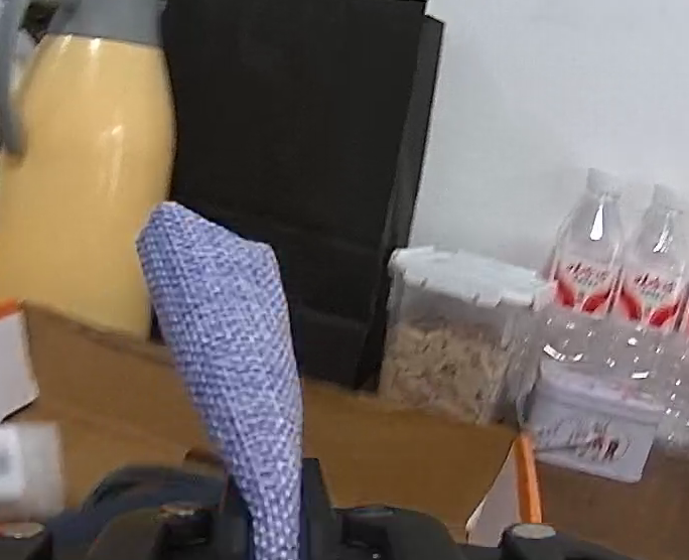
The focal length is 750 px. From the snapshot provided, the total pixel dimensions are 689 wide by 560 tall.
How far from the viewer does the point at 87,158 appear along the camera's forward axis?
0.51 m

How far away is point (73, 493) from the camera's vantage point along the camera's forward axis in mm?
383

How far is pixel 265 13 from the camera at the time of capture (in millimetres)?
611

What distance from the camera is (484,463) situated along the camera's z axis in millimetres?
418

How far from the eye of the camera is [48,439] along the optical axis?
1.025 ft

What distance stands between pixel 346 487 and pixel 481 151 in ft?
1.20

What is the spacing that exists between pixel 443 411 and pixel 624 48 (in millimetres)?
363

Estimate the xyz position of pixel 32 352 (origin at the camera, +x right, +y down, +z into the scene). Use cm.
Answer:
(-20.5, 4.7, 46.3)

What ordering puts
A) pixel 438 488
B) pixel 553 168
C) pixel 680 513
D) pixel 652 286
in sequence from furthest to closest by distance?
pixel 553 168 > pixel 652 286 > pixel 680 513 > pixel 438 488

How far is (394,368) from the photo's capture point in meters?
0.60

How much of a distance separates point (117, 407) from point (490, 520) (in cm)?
24.0

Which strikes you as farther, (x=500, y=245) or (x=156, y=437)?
(x=500, y=245)

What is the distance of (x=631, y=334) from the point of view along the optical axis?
0.61 metres

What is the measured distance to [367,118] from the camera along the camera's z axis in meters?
0.59

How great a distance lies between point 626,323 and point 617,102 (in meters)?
0.20

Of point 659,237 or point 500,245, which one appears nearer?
point 659,237

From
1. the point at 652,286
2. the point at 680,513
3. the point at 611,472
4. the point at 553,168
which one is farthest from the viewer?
the point at 553,168

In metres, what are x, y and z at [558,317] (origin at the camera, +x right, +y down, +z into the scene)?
(0.185, 0.032, 0.628)

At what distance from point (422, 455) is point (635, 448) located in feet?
0.74

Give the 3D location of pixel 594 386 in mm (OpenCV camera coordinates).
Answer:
(198, 82, 564)

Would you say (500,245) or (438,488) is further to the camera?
(500,245)

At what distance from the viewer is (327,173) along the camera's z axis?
605 millimetres

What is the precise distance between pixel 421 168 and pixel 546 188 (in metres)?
0.12
